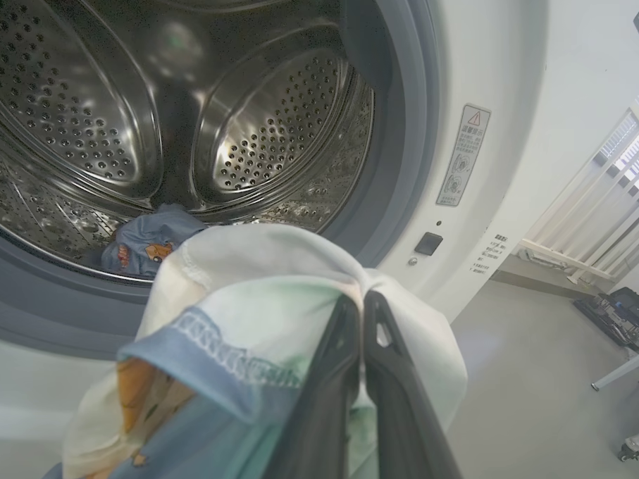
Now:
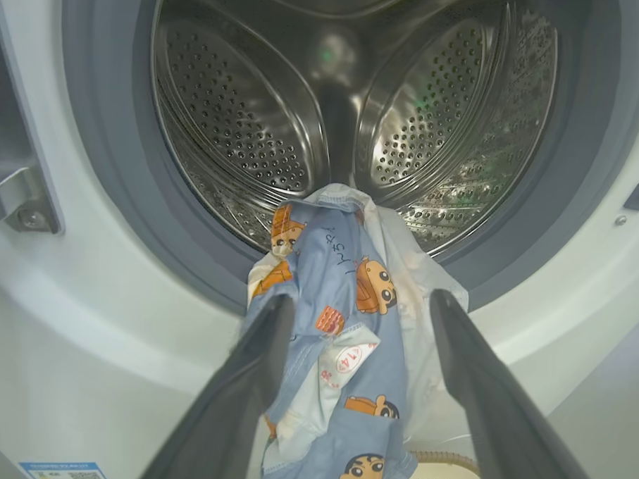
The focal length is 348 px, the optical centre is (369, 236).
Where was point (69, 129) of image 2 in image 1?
out of view
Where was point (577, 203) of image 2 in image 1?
[372, 244]
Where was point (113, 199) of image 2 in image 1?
out of view
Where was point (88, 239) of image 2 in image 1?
out of view
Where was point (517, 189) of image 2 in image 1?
[333, 221]
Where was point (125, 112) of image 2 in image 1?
out of view
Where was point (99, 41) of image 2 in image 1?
out of view
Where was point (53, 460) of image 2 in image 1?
out of view
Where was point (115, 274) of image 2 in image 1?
out of view
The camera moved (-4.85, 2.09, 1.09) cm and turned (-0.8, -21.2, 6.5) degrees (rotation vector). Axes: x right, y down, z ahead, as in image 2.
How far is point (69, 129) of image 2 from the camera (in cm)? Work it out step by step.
Same point in image 1: out of view, so can't triangulate
Depth by eye ~ 16.0 cm
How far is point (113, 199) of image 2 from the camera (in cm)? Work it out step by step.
Same point in image 1: out of view, so can't triangulate
Depth by eye ~ 18.4 cm
